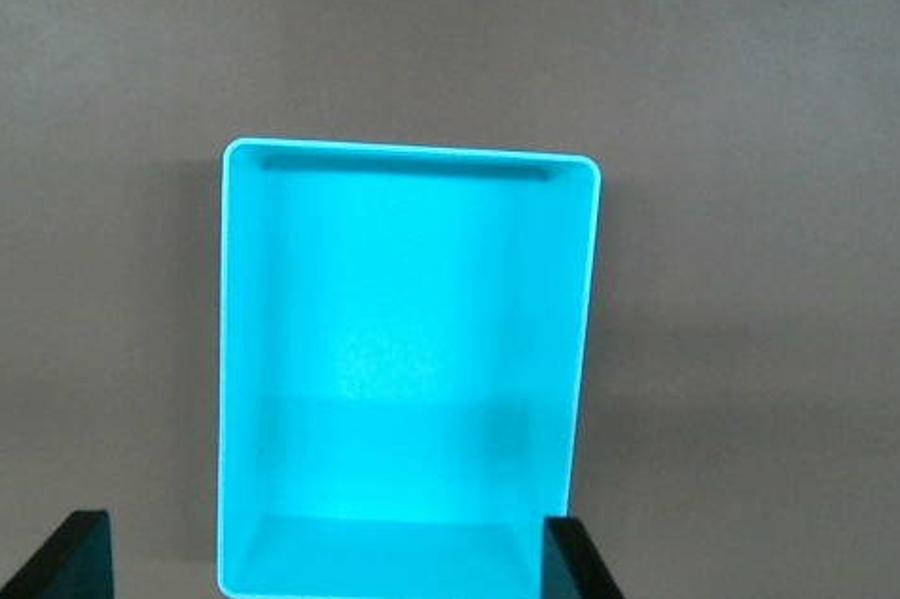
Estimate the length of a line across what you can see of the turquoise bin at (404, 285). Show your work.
True size ~ 22.8 cm
Edge pixels: (222, 367), (578, 383)
Apparent size = sqrt((578 - 222)**2 + (383 - 367)**2) = 356 px
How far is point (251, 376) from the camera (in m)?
0.517
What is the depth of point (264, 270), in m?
0.532
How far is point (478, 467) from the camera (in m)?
0.561
